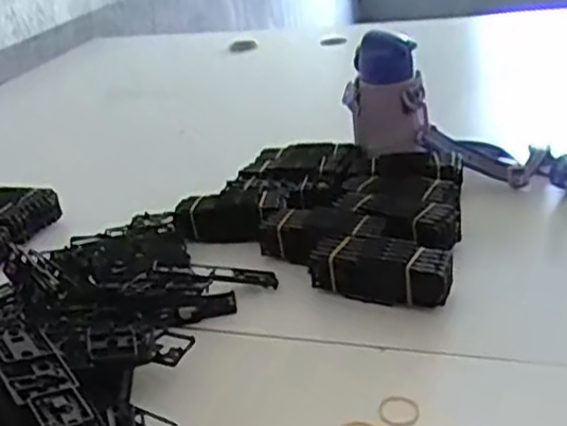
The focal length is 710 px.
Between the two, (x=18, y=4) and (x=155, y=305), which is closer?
(x=155, y=305)

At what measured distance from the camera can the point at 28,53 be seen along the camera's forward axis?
1.781 metres

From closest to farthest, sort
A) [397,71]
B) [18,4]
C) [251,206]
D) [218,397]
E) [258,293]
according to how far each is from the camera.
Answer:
[218,397] → [258,293] → [251,206] → [397,71] → [18,4]

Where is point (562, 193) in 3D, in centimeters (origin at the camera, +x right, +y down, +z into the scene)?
(32.2, -2.3, 83.3)

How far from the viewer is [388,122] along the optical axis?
95.6 centimetres

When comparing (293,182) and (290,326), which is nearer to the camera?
(290,326)

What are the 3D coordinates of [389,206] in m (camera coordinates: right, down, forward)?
(0.111, -0.007, 0.748)

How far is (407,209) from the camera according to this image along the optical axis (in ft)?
2.390

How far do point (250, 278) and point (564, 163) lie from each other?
399 mm

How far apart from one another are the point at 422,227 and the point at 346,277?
0.315ft

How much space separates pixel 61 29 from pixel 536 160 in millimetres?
1429

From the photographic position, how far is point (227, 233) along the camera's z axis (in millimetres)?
782

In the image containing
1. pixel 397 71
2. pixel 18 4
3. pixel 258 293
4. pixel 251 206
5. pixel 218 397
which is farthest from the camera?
pixel 18 4

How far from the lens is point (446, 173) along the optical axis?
825 millimetres

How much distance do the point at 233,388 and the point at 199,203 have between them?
9.56 inches

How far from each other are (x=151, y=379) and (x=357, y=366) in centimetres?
18.0

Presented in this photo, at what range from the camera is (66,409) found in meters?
0.470

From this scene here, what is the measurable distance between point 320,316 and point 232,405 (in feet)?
0.369

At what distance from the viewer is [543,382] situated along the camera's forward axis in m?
0.588

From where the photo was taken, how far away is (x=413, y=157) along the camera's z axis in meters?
0.832

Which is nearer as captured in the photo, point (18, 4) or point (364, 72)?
point (364, 72)

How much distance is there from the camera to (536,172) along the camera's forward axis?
0.866m

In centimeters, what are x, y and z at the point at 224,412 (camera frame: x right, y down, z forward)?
(-5.2, 17.6, 62.6)
